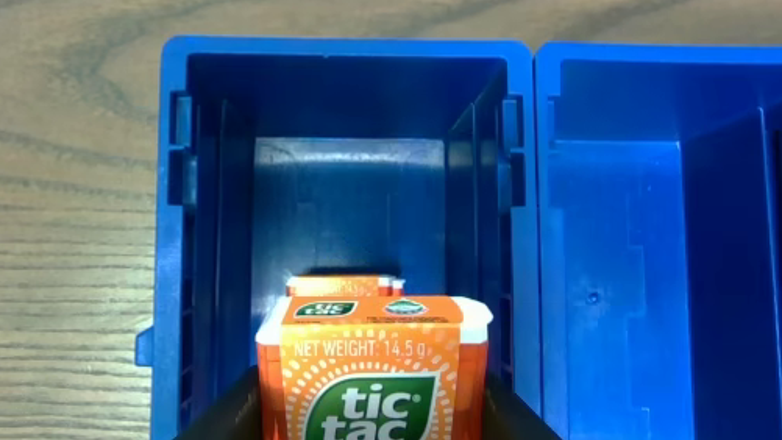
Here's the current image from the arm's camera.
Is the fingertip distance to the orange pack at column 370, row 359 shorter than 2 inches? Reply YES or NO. YES.
